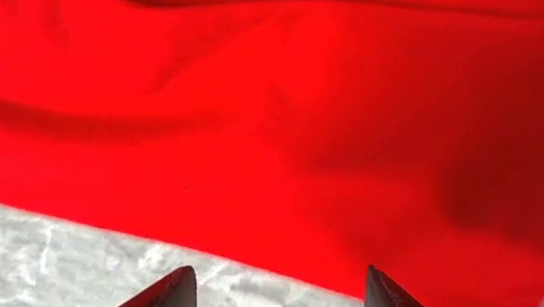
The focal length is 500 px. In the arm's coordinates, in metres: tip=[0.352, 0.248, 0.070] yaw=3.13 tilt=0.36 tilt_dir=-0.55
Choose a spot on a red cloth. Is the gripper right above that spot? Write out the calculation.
Red cloth: at (309, 96)
Going straight down, the gripper lands at: (326, 179)
Error right in the picture ≈ -0.007 m
Error up in the picture ≈ 0.033 m
Picture right, in the arm's axes = (cos(yaw), sin(yaw)) = (cos(3.13), sin(3.13)) = (-1.000, 0.012)
Picture up, in the arm's axes = (-sin(yaw), cos(yaw)) = (-0.012, -1.000)
Move = error right × picture right + error up × picture up = -0.007 × (-1.000, 0.012) + 0.033 × (-0.012, -1.000) = (0.007, -0.033) m
Goal = tip + move = (0.352, 0.248) + (0.007, -0.033) = (0.359, 0.215) m
Distance to move = √(0.007² + (-0.033)²) = 0.034 m
Lined up (within 0.02 m)? 0.034 ≥ 0.02, so no
